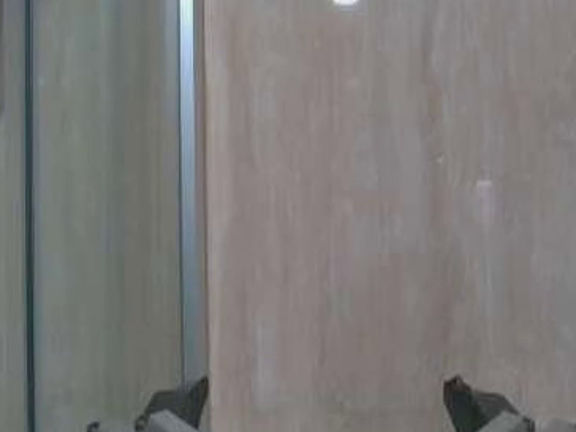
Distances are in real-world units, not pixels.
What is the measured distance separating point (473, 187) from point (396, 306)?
17.4 centimetres

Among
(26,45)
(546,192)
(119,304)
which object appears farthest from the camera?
(546,192)

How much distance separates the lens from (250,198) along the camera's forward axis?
2.578 ft

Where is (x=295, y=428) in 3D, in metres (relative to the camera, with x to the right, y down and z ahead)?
(0.010, 0.235, 0.746)

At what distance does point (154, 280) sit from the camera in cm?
68.3

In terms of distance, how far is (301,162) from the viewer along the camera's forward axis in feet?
2.560

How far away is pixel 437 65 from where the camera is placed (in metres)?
0.763

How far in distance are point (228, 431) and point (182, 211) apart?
252mm

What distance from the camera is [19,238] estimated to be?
0.423 m

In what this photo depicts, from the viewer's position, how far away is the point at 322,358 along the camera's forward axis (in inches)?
29.60

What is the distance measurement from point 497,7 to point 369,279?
358 millimetres

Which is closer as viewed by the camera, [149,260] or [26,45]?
[26,45]

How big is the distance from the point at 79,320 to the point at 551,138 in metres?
0.650

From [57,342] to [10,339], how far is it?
0.057 metres

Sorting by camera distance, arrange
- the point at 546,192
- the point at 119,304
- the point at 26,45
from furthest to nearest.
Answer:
the point at 546,192
the point at 119,304
the point at 26,45

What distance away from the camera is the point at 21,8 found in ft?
1.440

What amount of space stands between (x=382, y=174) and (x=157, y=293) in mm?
346

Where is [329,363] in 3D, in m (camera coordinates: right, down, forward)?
(0.061, 0.164, 0.750)

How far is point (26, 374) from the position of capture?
0.421m

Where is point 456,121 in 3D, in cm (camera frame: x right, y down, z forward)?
(24.9, -10.4, 75.5)

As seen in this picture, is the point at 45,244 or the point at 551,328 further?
the point at 551,328

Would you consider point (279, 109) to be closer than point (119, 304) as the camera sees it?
No

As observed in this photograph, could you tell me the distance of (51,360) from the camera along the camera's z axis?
456 millimetres
